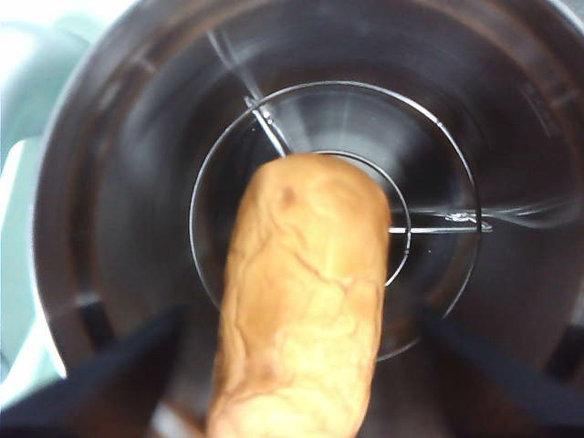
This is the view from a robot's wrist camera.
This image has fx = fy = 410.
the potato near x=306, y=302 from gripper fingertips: 1.8 centimeters.
